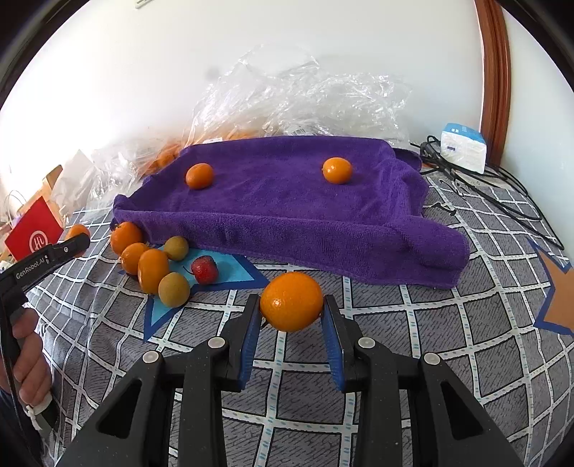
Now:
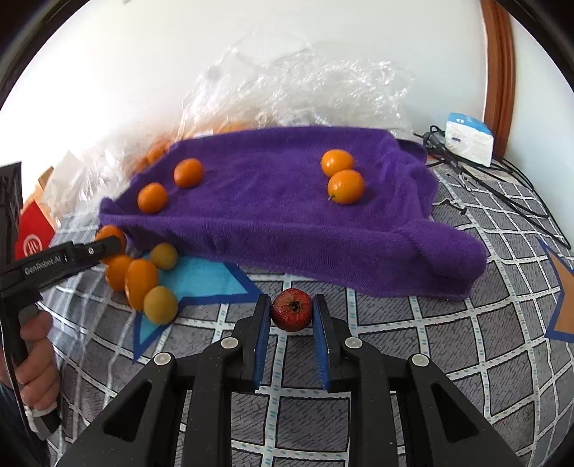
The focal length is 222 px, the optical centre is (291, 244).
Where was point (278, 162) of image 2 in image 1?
[283, 168]
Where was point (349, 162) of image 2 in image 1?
[348, 169]
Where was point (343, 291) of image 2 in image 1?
[339, 279]
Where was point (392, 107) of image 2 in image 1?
[391, 118]
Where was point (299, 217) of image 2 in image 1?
[302, 216]
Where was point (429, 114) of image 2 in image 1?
[426, 125]
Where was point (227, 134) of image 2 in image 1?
[235, 141]
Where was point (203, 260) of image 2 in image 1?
[214, 252]
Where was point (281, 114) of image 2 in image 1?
[287, 124]
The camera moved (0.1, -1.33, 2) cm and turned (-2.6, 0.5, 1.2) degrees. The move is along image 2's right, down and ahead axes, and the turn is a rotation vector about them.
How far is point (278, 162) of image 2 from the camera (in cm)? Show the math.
Same point in image 1: (283, 168)
Lens distortion: small
With the camera's turn undone = (283, 168) rotated by (2.6, -0.5, -1.2) degrees = (279, 157)
Parallax in y = 157 - 162 = -5 px, too small to triangulate
Depth by eye ≈ 26.8 cm
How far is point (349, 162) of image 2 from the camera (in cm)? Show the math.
Same point in image 1: (348, 169)
Lens distortion: too large to triangulate
Depth by eye ≈ 20.8 cm
